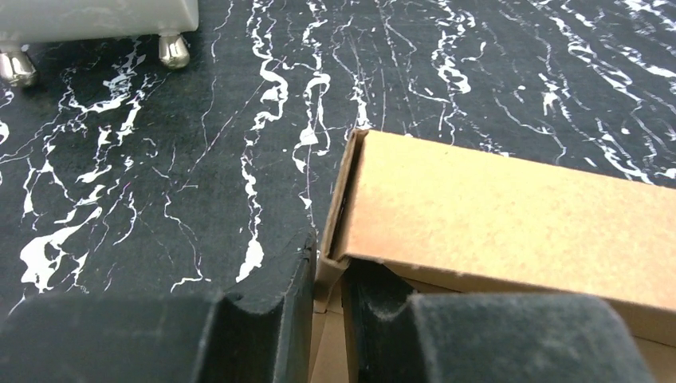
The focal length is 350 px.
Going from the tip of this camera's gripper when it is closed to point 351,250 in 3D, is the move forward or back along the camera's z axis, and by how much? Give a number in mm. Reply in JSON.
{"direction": "back", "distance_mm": 74}

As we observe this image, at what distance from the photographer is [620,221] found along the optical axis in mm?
80

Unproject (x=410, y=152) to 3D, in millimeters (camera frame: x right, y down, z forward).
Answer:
(19, -10, 83)

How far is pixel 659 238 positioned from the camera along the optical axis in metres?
0.08

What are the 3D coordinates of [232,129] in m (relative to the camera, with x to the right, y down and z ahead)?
(-0.079, -0.052, 0.274)

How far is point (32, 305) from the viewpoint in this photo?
33 mm

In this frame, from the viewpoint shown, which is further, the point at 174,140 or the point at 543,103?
the point at 543,103

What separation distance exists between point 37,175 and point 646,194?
32.6 centimetres

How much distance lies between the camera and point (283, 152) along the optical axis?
0.858 feet

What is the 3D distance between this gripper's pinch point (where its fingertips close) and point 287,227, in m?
0.08

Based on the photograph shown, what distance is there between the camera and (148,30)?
28.6 cm

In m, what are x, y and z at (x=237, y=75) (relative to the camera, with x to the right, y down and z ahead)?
(-0.086, -0.110, 0.316)

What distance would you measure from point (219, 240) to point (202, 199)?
0.04m

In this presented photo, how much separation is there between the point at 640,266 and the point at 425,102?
246 mm

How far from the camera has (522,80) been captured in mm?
327

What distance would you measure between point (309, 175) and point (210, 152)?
3.07 inches

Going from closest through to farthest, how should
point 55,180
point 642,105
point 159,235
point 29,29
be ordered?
point 159,235
point 55,180
point 29,29
point 642,105

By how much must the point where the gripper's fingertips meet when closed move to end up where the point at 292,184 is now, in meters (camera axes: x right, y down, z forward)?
(-0.026, -0.025, 0.094)

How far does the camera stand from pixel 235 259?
0.682ft

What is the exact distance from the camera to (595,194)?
83mm

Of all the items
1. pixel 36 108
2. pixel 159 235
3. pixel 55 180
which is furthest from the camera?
pixel 36 108

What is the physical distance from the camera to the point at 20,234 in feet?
0.70

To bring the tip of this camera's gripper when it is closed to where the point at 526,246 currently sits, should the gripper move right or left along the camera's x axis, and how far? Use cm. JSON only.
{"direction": "right", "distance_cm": 4.4}

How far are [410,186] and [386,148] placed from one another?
1.2 cm

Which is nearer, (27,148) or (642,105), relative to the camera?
(27,148)

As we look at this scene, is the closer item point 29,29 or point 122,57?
point 29,29

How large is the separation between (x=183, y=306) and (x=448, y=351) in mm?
25
